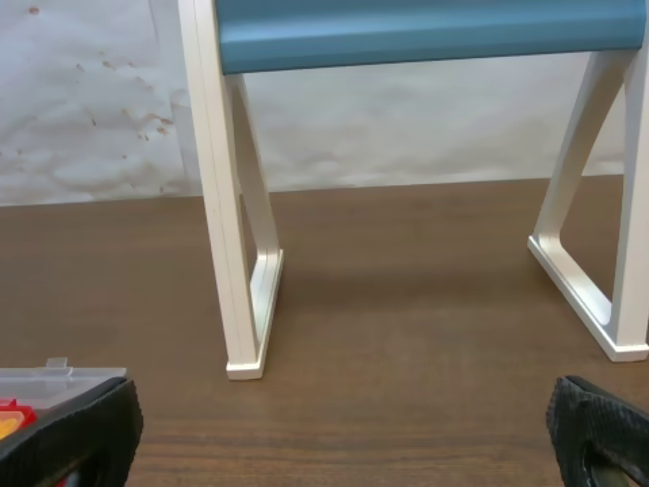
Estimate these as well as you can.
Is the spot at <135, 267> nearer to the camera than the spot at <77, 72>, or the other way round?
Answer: the spot at <135, 267>
